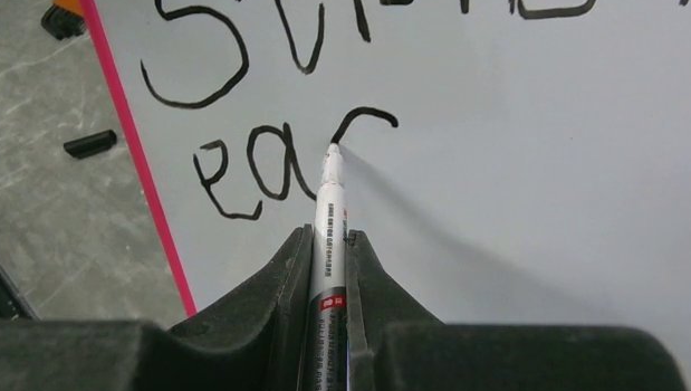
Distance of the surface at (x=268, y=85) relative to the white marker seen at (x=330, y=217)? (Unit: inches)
Roughly 2.4 in.
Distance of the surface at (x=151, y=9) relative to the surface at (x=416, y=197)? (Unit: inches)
Roughly 4.8 in.
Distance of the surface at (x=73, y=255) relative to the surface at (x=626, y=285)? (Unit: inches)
Roughly 14.7 in.
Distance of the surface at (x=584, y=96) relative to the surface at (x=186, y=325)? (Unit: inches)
Roughly 5.9 in.
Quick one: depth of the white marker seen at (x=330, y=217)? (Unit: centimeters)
Approximately 14.7 cm.
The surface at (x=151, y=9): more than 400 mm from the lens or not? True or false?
false
